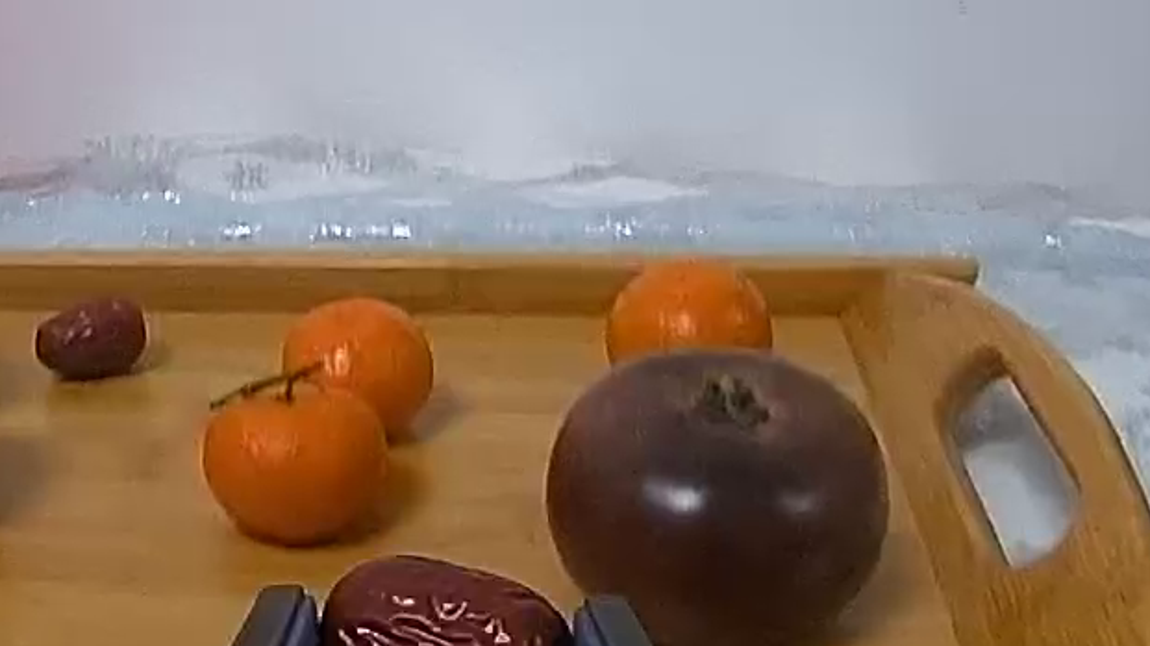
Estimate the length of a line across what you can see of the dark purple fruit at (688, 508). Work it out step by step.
Physical size ≈ 6.4 cm
Opposite edges: (545, 508), (889, 508)
Size in pixels = 889 - 545 = 344 px
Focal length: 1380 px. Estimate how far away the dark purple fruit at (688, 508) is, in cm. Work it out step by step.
Depth = focal length · physical size / size in pixels = 1380 · 6.4 / 344 = 25.7 cm
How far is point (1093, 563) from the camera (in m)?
0.229
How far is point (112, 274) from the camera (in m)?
0.421
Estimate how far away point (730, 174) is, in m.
0.702
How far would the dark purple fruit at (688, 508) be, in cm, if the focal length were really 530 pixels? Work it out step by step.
Depth = focal length · physical size / size in pixels = 530 · 6.4 / 344 = 9.9 cm
